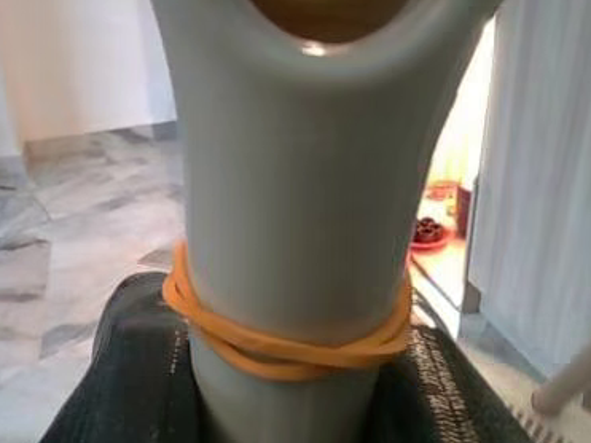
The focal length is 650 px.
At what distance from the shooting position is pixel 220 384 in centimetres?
6.6

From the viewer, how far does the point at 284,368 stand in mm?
62

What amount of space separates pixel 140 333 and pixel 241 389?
15 millimetres

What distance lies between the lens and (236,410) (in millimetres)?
67

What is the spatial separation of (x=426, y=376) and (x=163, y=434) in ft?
0.092

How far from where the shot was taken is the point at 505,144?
1.277 metres

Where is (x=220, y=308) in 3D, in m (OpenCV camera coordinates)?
(-0.007, 0.008, 0.062)

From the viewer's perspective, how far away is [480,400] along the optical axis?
2.52 inches

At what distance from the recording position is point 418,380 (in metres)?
0.069

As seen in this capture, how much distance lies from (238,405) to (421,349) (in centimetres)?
2.2

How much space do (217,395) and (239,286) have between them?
1.4cm

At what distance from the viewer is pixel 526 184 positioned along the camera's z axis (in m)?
1.232

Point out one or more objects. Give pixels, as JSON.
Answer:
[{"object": "broom handle", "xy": [309, 199]}]

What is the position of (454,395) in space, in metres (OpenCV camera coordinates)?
(0.015, 0.017, 0.065)

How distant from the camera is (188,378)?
0.068 m
